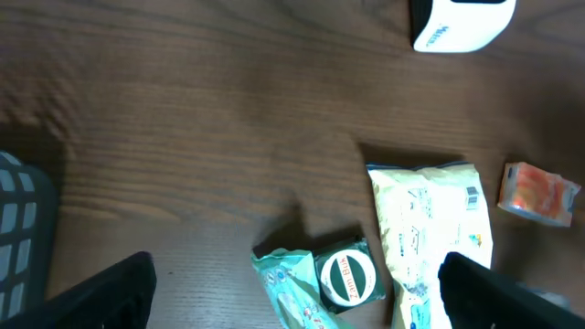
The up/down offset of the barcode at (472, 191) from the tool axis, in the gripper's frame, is 81 mm down.
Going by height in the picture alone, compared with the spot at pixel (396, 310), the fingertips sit higher.
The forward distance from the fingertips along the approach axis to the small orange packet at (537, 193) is 199 mm.
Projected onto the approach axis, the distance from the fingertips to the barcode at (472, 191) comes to 183 mm.
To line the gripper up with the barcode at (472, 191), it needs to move 177 mm to the right.
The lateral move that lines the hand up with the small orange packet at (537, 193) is 259 mm to the right.
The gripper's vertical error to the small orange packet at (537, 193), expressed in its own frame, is 93 mm down.
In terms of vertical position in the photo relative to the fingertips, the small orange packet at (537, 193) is further up.
